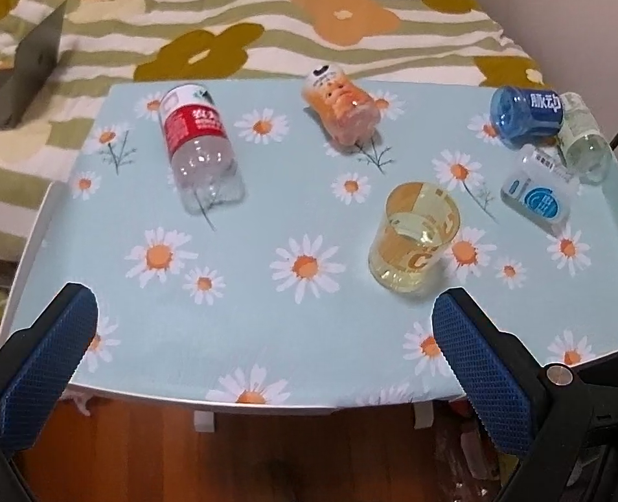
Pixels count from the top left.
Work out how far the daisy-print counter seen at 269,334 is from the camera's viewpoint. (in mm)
It's about 322 millimeters away.
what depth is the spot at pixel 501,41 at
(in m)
Close to 0.845 meters.
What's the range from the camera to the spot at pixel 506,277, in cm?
Roughly 35.8 centimeters from the viewpoint.
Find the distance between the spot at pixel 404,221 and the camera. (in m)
0.298 meters or so.
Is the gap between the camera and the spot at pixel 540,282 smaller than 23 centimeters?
no
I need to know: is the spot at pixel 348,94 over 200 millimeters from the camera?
yes
